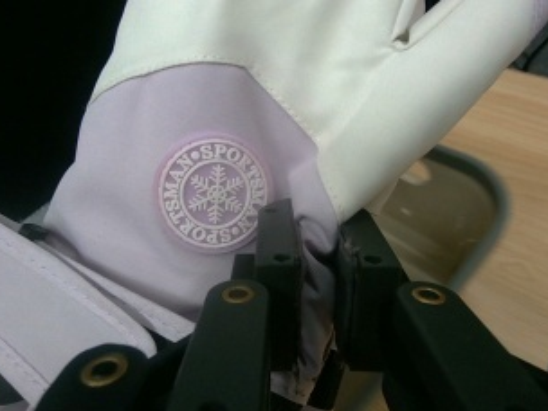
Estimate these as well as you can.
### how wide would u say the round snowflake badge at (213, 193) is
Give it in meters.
about 0.025 m

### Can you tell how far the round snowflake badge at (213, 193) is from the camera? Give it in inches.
about 3.8 in

